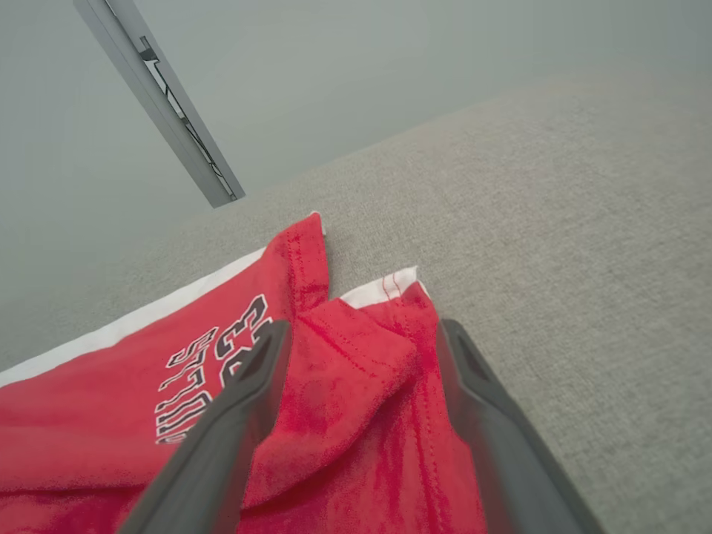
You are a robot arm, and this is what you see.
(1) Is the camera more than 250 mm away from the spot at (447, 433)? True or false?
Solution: false
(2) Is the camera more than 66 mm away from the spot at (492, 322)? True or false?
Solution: true
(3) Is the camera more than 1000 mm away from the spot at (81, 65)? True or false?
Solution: false
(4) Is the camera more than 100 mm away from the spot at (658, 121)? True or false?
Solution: true
